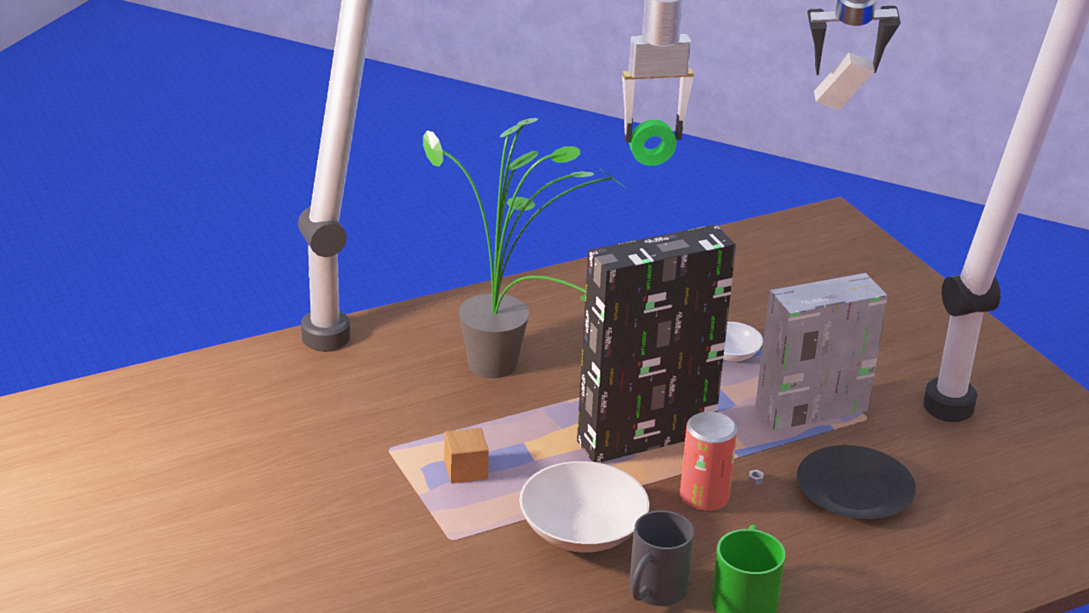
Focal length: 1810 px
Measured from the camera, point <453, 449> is 2.42 metres away.
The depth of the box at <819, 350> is 2.52 metres.
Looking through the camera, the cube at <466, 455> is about 2.42 metres away.
